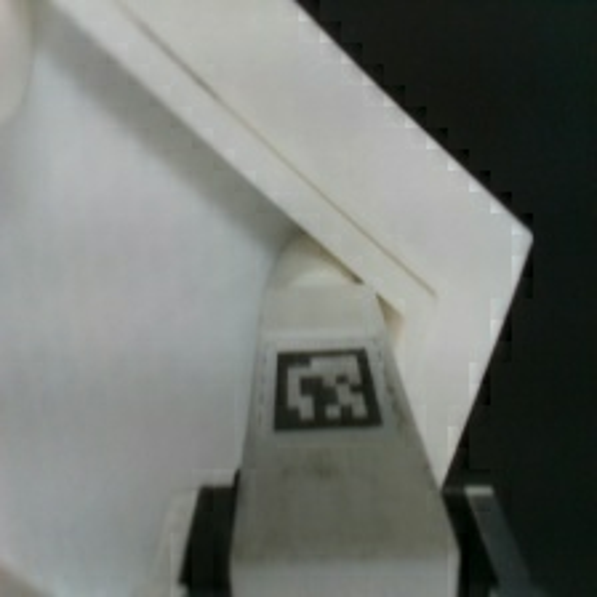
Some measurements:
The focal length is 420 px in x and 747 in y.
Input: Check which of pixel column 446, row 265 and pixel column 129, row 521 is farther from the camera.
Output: pixel column 129, row 521
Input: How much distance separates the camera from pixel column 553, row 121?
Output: 141 millimetres
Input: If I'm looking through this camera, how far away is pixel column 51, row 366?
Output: 148 millimetres
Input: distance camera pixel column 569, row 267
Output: 151 millimetres
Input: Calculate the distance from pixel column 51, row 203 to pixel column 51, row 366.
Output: 33 millimetres
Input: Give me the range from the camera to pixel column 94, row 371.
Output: 149 millimetres
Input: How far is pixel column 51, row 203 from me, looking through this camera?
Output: 139 millimetres
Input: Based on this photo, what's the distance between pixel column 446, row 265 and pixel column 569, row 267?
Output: 62 millimetres
